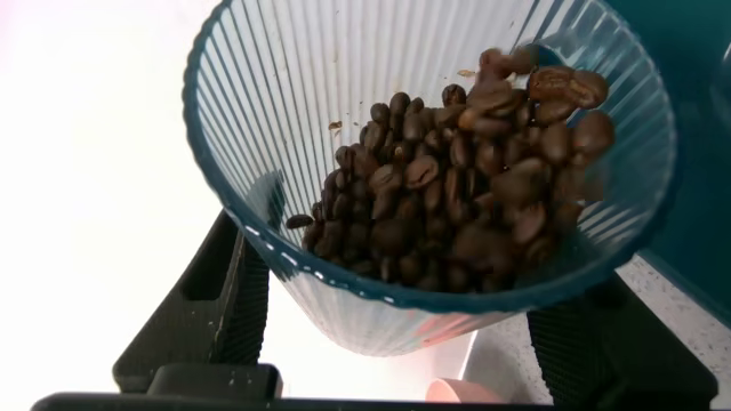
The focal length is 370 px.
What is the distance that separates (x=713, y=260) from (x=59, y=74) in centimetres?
47.5

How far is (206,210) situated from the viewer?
38.8 cm

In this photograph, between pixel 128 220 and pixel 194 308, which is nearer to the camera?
pixel 194 308

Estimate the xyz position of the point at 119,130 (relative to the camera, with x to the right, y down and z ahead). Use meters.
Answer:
(-0.233, -0.072, 0.357)

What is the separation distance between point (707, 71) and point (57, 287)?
1.780ft

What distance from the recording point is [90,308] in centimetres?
39.3

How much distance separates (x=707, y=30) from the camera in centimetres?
16.5

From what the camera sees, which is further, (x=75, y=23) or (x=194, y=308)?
(x=75, y=23)

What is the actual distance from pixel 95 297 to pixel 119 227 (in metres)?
0.084

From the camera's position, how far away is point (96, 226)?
0.372 metres

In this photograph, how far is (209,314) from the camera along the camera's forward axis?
0.076 m

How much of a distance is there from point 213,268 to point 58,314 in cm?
42.9

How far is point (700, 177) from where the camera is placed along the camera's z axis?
0.160 m

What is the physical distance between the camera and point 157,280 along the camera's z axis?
0.395 metres

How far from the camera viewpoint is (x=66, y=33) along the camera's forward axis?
33.5 centimetres

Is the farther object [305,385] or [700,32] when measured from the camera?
[305,385]

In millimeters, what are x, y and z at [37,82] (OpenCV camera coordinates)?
(-297, -112, 337)

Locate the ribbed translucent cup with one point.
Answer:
(342, 103)
